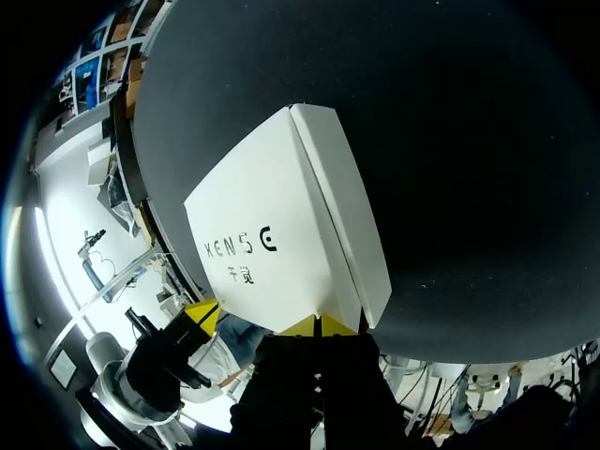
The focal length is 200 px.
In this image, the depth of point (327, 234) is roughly 3.6 in.
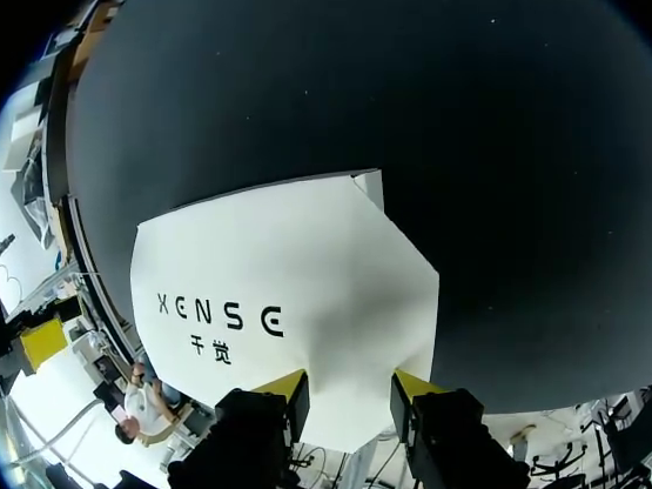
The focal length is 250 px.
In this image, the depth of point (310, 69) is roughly 4.7 in.
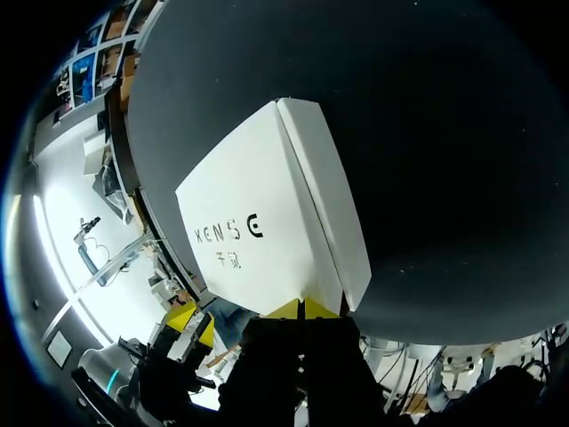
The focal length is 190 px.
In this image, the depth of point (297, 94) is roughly 4.1 in.
